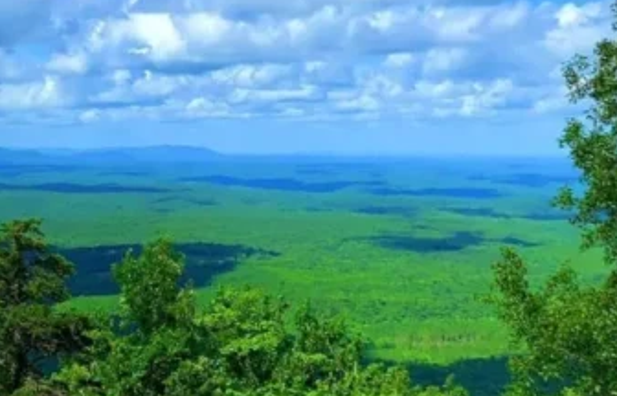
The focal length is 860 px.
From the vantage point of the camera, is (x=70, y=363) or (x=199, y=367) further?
(x=70, y=363)

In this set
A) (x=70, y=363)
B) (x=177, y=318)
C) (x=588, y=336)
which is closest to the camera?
(x=588, y=336)

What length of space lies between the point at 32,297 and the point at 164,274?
1105cm

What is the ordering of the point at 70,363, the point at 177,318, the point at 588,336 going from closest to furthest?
the point at 588,336
the point at 177,318
the point at 70,363

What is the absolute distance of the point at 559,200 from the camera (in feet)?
80.0

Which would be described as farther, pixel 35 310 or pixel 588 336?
pixel 35 310

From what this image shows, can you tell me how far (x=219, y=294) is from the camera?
2986 cm

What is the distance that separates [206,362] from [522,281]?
9.81 m

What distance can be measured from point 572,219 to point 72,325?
66.0 ft

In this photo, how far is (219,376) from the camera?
27148 mm

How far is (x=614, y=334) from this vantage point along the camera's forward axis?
74.7 feet

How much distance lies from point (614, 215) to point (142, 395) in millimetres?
14818

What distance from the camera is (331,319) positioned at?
98.0ft

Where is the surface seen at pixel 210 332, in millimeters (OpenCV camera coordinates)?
(-3178, 4321, 27968)

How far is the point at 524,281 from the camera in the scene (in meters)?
25.6

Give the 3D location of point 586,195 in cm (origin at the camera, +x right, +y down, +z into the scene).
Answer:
(728, -11, 2365)

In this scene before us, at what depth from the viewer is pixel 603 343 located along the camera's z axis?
75.0 feet

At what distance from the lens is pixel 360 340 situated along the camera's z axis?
98.2 feet

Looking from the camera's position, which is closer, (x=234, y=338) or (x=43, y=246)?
(x=234, y=338)

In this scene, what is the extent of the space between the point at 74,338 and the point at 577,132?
2161 cm

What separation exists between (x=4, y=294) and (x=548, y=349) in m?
21.9

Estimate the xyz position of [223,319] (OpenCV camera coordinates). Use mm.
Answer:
(-2749, 3884, 27805)

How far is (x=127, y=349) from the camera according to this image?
27423mm
